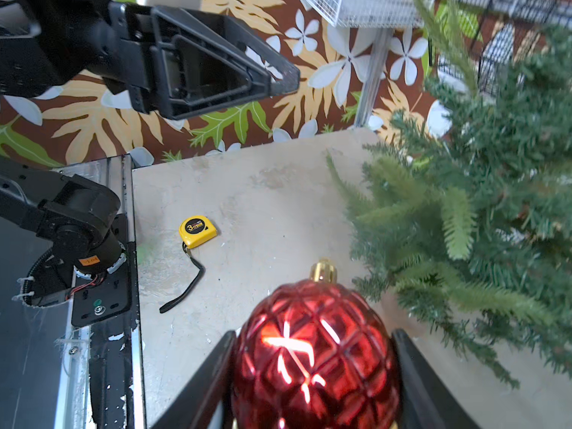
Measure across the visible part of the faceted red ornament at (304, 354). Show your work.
Real size ≈ 4.8 cm
Opposite edges: (235, 354), (394, 354)
Size in pixels = 394 − 235 = 159 px
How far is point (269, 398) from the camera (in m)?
0.068
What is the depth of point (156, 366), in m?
0.349
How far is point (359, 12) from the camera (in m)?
0.529
